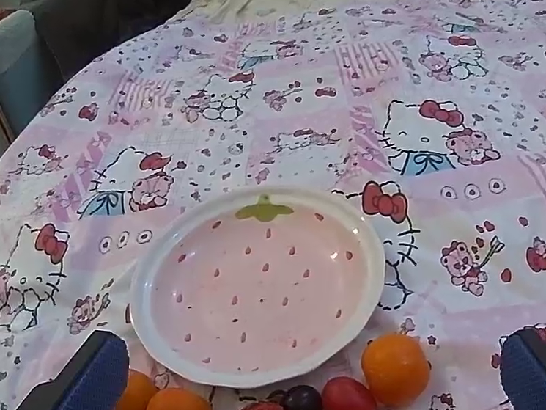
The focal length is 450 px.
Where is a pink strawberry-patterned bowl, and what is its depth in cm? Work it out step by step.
Position in the image: (265, 279)
Edges: (143, 343), (372, 228)
Apparent size = sqrt((372 - 143)^2 + (343 - 228)^2) = 256 px
Real size: about 19.8 cm
Distance = focal length * real size / apparent size = 450 * 19.8 / 256 = 34.8 cm
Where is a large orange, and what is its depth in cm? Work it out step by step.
Position in the image: (396, 367)
Edges: (366, 384), (424, 355)
Apparent size = sqrt((424 - 366)^2 + (384 - 355)^2) = 65 px
Real size: about 3.8 cm
Distance = focal length * real size / apparent size = 450 * 3.8 / 65 = 26.3 cm
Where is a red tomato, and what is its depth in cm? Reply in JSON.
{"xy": [351, 404], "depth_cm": 25.0}
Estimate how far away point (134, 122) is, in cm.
56.5
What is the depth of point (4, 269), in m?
0.37
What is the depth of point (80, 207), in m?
0.43
